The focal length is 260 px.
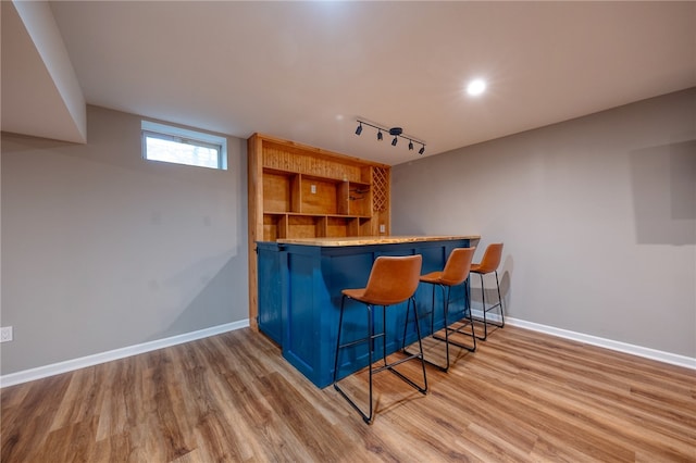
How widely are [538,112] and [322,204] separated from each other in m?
2.79

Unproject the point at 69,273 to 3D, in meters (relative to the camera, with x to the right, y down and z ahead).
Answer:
(-2.33, 0.35, 2.14)

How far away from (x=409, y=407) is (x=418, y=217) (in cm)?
281

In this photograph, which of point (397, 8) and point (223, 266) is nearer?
point (397, 8)

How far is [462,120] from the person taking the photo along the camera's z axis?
265cm

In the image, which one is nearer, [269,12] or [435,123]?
[269,12]

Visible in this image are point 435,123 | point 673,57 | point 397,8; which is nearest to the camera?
point 397,8

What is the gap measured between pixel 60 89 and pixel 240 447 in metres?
2.23

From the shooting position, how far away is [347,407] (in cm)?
166

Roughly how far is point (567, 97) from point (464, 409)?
259 cm

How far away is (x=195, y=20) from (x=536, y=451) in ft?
9.50

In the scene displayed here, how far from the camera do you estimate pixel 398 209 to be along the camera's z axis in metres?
4.34

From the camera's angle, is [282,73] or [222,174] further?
[222,174]

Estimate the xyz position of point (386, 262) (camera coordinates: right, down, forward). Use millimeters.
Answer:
(232, 186, 1537)

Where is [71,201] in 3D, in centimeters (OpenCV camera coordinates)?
(-231, -25, 214)

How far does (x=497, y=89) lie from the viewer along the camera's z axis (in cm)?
207

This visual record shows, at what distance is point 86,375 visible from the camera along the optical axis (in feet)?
6.73

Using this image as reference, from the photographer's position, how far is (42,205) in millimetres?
2041

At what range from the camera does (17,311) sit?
6.44 ft

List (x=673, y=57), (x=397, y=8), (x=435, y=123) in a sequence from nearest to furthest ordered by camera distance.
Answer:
(x=397, y=8) → (x=673, y=57) → (x=435, y=123)

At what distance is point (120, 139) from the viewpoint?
234 centimetres

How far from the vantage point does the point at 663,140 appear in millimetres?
2176

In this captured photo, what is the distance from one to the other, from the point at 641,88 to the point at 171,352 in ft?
15.3
